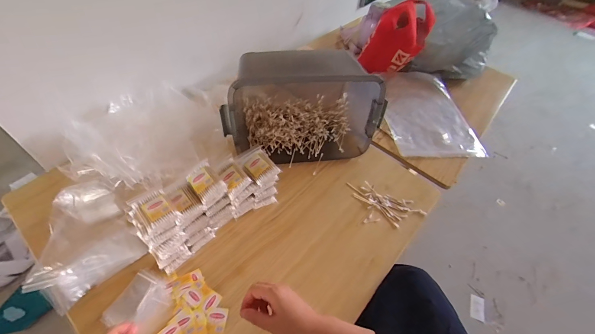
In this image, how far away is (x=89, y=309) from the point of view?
525 mm

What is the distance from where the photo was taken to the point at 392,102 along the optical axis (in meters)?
1.028

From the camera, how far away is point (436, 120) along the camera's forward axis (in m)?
0.967

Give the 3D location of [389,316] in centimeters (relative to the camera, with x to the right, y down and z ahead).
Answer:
(19.2, 31.0, 56.6)

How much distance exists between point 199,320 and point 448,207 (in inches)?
59.58

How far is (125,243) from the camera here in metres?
0.567

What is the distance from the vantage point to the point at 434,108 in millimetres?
1018

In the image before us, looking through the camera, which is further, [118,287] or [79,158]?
[79,158]

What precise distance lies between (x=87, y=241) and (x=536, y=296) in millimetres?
1683

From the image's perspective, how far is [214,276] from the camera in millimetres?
570

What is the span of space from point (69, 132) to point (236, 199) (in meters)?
0.394

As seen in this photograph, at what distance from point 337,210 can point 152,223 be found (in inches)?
16.26

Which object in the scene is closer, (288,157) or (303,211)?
(303,211)

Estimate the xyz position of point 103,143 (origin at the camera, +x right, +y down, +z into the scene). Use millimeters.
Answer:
(-432, -53, 607)

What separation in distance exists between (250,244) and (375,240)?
0.945 feet

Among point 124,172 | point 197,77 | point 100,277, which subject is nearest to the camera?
point 100,277

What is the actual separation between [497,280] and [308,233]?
1099 millimetres

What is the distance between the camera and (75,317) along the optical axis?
1.686ft

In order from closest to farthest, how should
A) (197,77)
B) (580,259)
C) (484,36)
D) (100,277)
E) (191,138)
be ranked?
(100,277)
(191,138)
(197,77)
(484,36)
(580,259)

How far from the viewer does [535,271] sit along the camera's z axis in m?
1.207

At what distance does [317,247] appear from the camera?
63.4 centimetres

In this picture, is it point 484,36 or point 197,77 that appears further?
point 484,36

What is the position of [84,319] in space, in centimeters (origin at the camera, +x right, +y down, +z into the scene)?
(-40.6, 29.0, 51.9)
